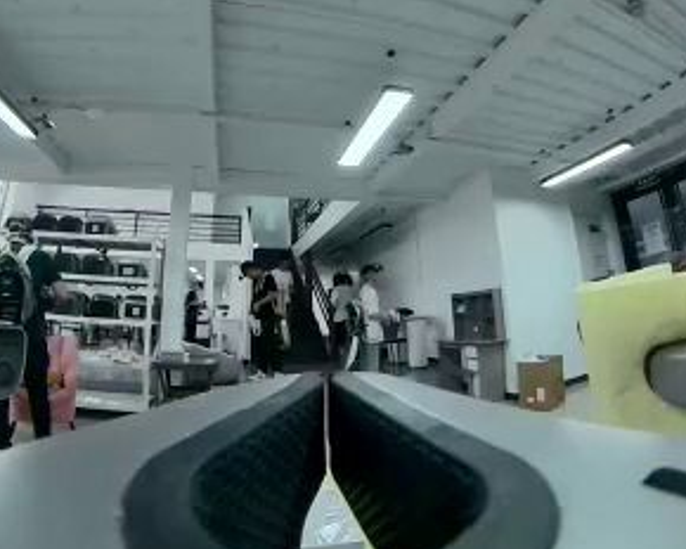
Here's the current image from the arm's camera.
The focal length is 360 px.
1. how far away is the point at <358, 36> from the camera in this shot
Roughly 2.01 m.
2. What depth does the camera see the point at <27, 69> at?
Roughly 1.87 m.
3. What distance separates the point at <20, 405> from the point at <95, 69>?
About 2.60 m apart.
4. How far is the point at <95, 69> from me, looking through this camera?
Roughly 2.04 m.
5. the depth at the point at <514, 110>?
It's 2.96 m away.
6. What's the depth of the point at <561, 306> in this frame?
I'd say 4.21 m.
